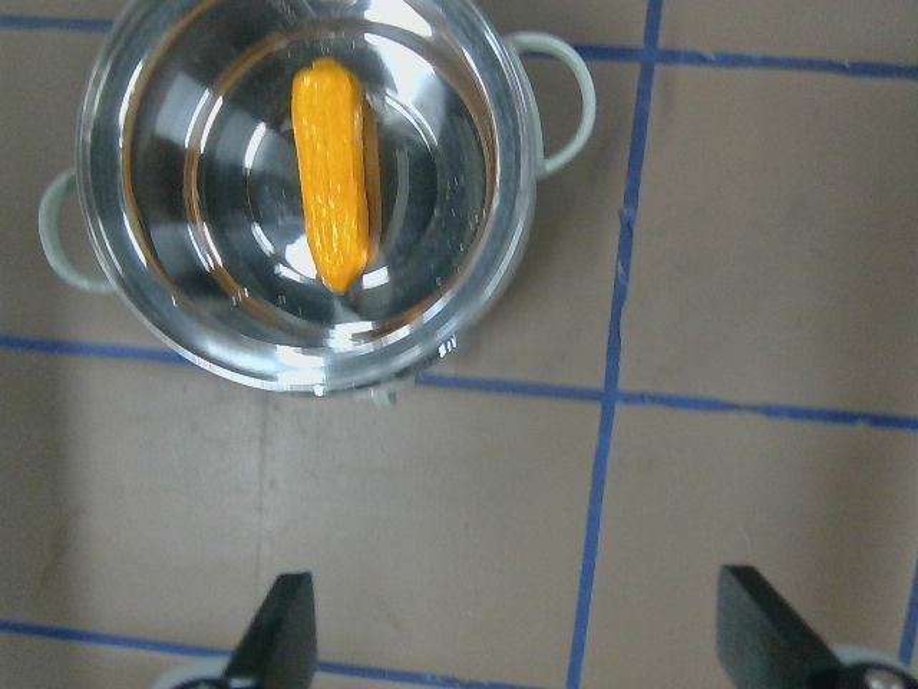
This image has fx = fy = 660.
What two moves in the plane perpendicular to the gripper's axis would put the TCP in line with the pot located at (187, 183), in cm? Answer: left 17.8 centimetres, then up 13.3 centimetres
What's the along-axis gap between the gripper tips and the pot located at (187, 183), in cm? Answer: roughly 25.1 centimetres
